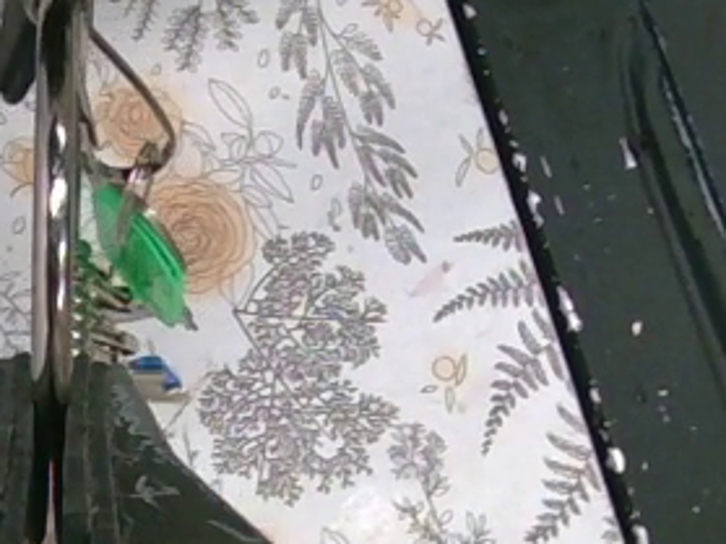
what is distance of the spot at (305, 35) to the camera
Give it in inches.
~15.4 inches.
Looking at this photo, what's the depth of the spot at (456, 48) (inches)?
~15.9 inches.
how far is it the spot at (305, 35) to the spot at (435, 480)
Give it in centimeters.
~15.4 centimeters.
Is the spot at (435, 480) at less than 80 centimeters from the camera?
Yes.
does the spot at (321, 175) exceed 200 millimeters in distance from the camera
Yes.
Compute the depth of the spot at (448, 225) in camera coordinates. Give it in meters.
~0.382 meters.
